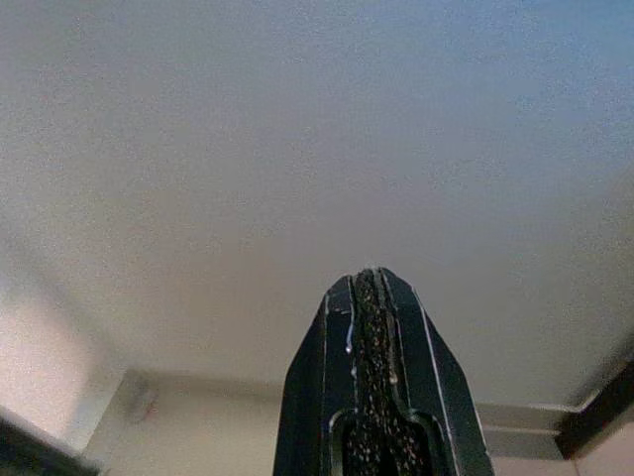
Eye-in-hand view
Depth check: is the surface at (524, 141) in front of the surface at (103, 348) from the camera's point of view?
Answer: Yep.
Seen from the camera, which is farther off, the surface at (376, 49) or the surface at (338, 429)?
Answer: The surface at (376, 49).
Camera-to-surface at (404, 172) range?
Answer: 399 mm.
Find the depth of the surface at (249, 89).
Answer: 373 mm.
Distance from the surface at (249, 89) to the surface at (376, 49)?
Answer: 123 mm.
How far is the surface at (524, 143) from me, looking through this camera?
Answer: 357 mm.
